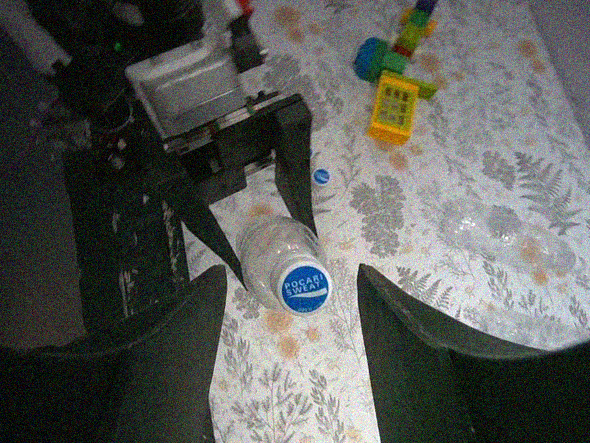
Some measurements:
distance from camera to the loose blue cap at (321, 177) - 543 mm.
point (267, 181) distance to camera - 548 mm.
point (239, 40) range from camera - 161 mm.
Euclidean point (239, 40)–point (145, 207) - 415 mm.
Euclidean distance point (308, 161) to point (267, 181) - 301 mm.
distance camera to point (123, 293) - 488 mm.
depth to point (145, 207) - 524 mm.
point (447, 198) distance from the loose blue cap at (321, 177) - 209 mm.
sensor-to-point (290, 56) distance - 607 mm.
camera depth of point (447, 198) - 576 mm.
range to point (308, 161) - 252 mm.
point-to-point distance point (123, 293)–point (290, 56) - 453 mm.
